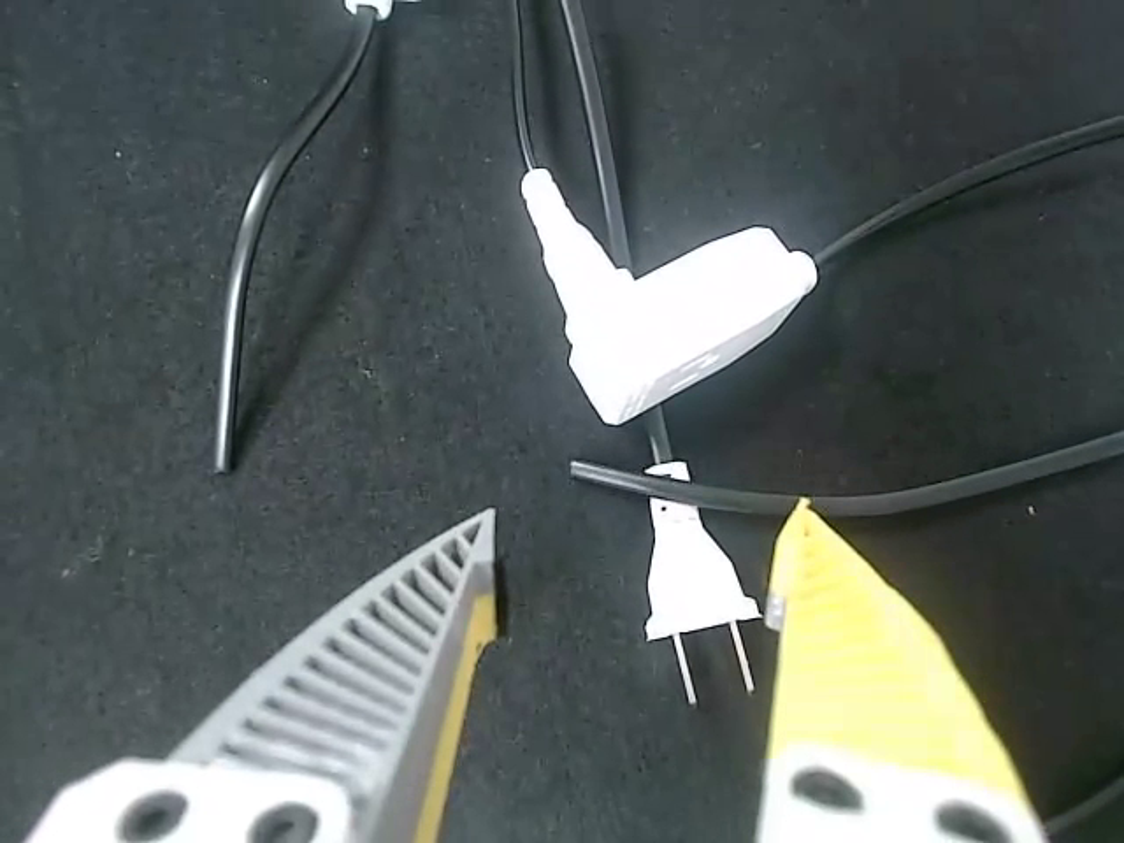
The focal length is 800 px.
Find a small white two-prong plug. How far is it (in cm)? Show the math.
Position in the image: (696, 592)
Edges: (651, 601), (756, 604)
Apparent size = sqrt((756 - 651)**2 + (604 - 601)**2) = 105 px
True size ~ 2.3 cm
Depth = focal length * true size / apparent size = 800 * 2.3 / 105 = 17.5 cm
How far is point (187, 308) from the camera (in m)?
0.21
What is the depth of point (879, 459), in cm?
18.7
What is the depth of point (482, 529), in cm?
12.1
